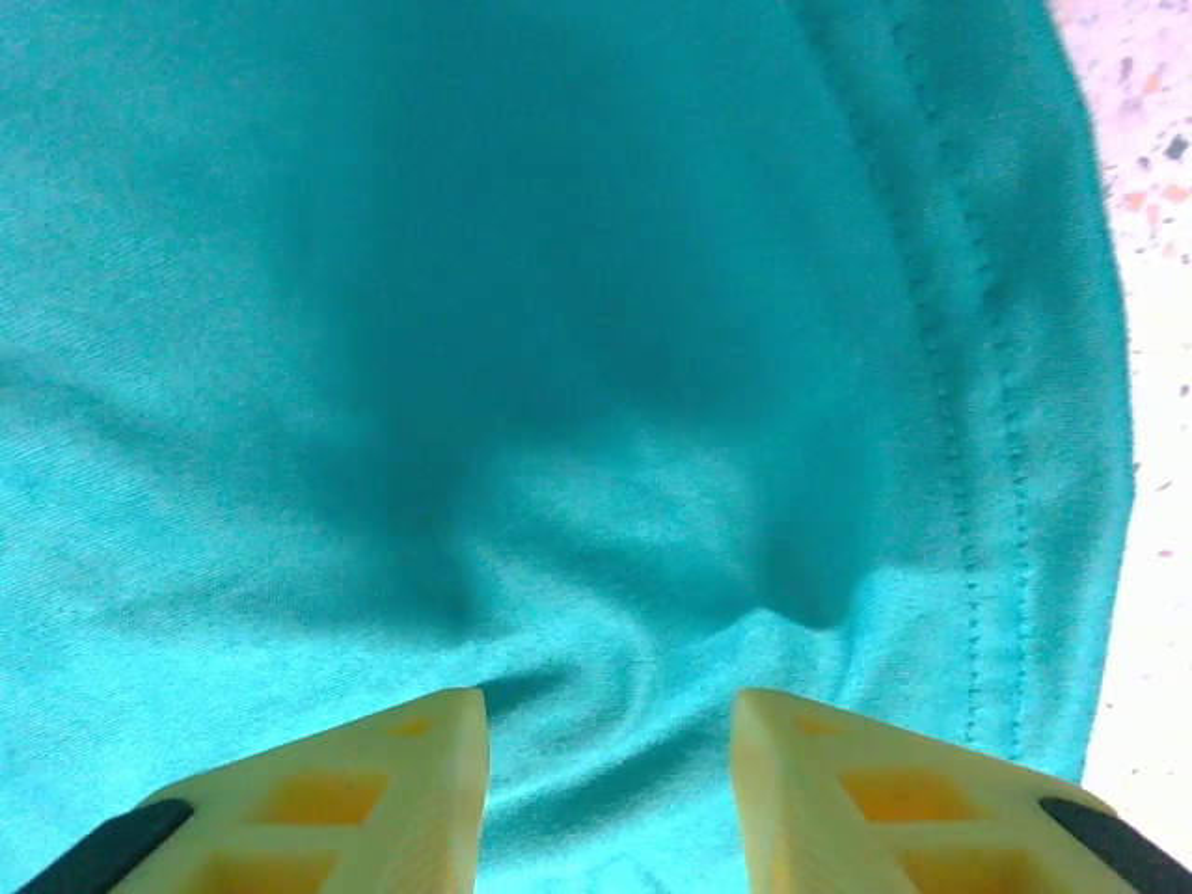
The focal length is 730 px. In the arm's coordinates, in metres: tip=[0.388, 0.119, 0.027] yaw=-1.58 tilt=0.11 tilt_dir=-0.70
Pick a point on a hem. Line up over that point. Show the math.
Hem: at (1043, 373)
Where the gripper would land: (602, 656)
Offset right in the image ≈ 0.059 m
Offset up in the image ≈ 0.041 m
Image right, in the arm's axes = (cos(yaw), sin(yaw)) = (cos(-1.58), sin(-1.58)) = (-0.009, -1.000)
Image up, in the arm's axes = (-sin(yaw), cos(yaw)) = (1.000, -0.009)
Move = offset right * image right + offset up * image up = 0.059 * (-0.009, -1.000) + 0.041 * (1.000, -0.009) = (0.040, -0.059) m
New position = tip + move = (0.388, 0.119) + (0.040, -0.059) = (0.428, 0.060) m
Length of the move = sqrt(0.040^2 + (-0.059)^2) = 0.071 m
Lined up before the move (within 0.02 m)? 0.071 >= 0.02, so no
